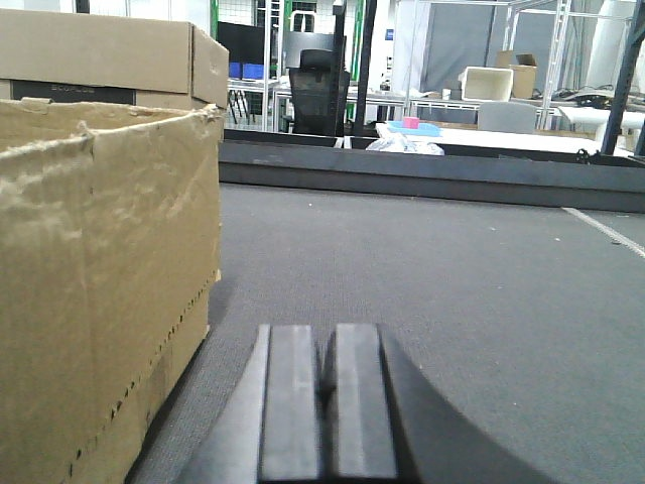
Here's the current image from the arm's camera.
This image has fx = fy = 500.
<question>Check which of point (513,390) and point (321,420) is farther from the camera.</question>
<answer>point (513,390)</answer>
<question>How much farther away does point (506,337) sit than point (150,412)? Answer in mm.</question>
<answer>184</answer>
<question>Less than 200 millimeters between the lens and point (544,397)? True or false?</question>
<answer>False.</answer>
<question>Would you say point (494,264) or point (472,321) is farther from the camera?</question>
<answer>point (494,264)</answer>
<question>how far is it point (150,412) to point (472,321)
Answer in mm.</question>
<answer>330</answer>
